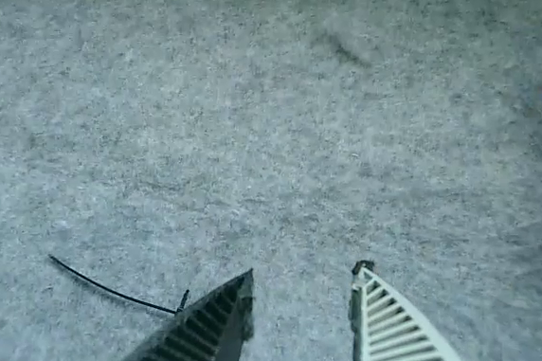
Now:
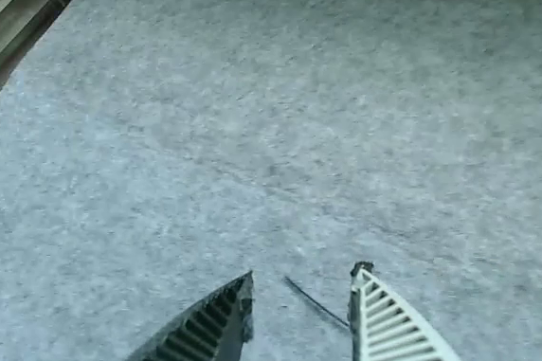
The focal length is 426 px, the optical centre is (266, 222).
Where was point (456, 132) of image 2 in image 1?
[220, 79]
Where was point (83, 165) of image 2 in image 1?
out of view
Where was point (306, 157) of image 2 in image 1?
[69, 123]
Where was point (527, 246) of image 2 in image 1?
[290, 179]
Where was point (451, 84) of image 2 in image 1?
[212, 33]
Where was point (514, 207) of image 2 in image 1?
[276, 144]
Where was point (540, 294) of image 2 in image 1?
[304, 222]
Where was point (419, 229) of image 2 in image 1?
[190, 180]
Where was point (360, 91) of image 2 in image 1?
[123, 48]
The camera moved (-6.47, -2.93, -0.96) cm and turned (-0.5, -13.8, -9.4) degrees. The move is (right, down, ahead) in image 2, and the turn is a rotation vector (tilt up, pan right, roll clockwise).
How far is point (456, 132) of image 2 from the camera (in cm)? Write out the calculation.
Match in image 1: (220, 79)
Lens distortion: small
With the camera's turn undone = (220, 79) rotated by (0.5, 13.8, 9.4) degrees = (347, 76)
Parallax in x = 347 - 456 = -109 px
Pixels from centre = 347 - 266 = 81 px
Depth = (focal length × move right - pixels from centre × move ahead) / parallax = (426 × (-6.47) - 81 × (-0.96)) / (-109) = (-2756.22 - (-77.76)) / (-109) = -2678.46 / (-109) = 24.6 cm
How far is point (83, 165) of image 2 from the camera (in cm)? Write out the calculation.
Match in image 1: out of view, so can't triangulate
Estimated depth ≈ 31.2 cm
